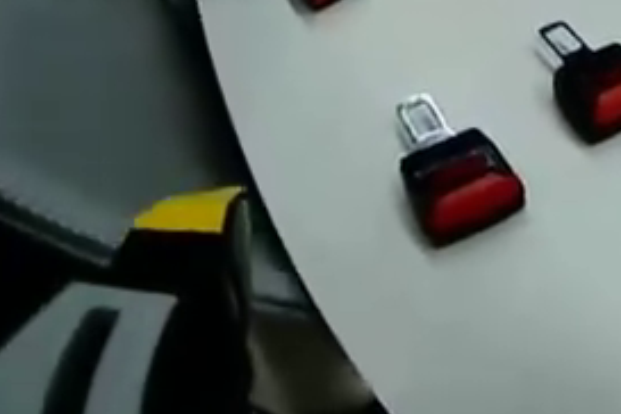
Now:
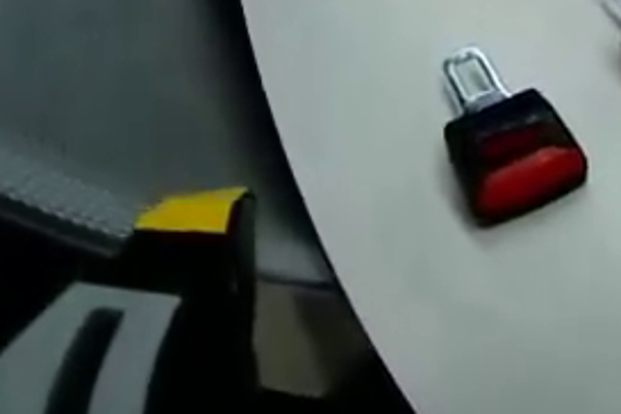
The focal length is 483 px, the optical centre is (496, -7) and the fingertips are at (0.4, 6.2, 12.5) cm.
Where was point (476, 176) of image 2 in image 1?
[428, 202]
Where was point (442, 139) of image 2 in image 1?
[397, 173]
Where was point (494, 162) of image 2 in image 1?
[442, 189]
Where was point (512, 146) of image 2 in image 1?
[458, 175]
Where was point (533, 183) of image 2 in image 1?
[477, 206]
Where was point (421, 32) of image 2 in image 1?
[375, 81]
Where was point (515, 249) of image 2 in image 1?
[465, 266]
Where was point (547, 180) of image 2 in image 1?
[489, 204]
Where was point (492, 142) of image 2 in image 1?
[440, 172]
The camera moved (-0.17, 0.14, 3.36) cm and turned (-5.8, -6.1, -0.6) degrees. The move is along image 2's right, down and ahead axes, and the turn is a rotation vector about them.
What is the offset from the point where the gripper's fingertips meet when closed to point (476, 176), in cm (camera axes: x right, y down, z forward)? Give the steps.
Match in image 1: (428, 202)
Lens distortion: too large to triangulate
Estimated depth ≈ 17.8 cm
Right of the camera ≈ -0.8 cm
Down from the camera ≈ 7.1 cm
Offset = (right, down, depth) - fingertips = (-0.8, 7.1, 17.8) - (0.4, 6.2, 12.5) = (-1.2, 0.9, 5.3) cm
Would closing now pinch that exact spot? no
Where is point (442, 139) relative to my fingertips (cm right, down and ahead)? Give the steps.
Match in image 1: (397, 173)
Lens distortion: too large to triangulate
Estimated depth ≈ 21.9 cm
Right of the camera ≈ -2.5 cm
Down from the camera ≈ 6.9 cm
Offset = (right, down, depth) - fingertips = (-2.5, 6.9, 21.9) - (0.4, 6.2, 12.5) = (-2.9, 0.7, 9.4) cm
Would closing now pinch that exact spot? no
